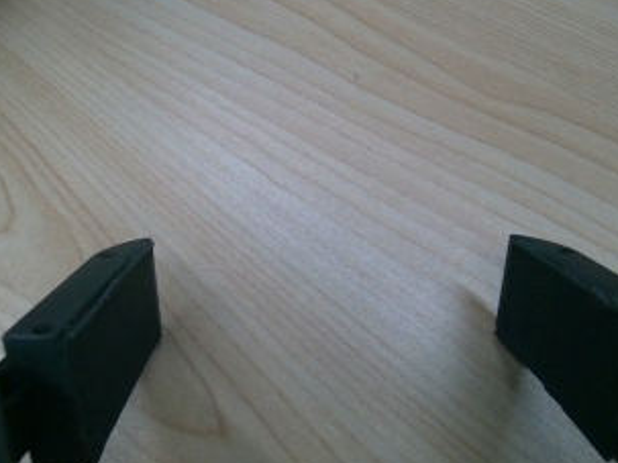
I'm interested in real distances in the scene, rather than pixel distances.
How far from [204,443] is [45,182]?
0.354ft

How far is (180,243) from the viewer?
5.79 inches

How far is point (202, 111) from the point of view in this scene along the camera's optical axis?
172 mm

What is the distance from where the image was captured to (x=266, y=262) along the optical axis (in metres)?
0.144

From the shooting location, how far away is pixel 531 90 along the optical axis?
17.8 centimetres

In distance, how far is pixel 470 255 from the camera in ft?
0.481

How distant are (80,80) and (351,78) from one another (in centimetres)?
11.2

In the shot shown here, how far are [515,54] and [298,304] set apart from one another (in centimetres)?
14.1

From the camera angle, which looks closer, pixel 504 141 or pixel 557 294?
pixel 557 294

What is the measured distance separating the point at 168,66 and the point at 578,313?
170mm

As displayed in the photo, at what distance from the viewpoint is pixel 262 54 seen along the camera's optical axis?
18.6cm

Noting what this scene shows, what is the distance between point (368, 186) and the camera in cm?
15.7

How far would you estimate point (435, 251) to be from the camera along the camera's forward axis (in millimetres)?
147

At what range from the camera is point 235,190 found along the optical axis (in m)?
0.156

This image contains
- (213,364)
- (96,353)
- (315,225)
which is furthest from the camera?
(315,225)

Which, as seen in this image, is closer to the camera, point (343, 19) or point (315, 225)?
point (315, 225)

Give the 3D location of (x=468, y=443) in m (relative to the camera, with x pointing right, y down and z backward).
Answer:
(0.043, 0.058, -0.122)

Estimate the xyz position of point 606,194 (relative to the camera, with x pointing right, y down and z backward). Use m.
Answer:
(0.103, -0.013, -0.157)

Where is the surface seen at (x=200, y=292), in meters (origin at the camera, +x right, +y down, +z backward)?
(-0.034, 0.019, -0.140)

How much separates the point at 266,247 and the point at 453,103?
0.094 meters

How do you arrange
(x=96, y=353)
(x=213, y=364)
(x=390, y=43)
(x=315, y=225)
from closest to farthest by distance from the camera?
(x=96, y=353)
(x=213, y=364)
(x=315, y=225)
(x=390, y=43)

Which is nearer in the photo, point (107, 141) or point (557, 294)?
point (557, 294)

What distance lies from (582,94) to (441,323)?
11.3 centimetres
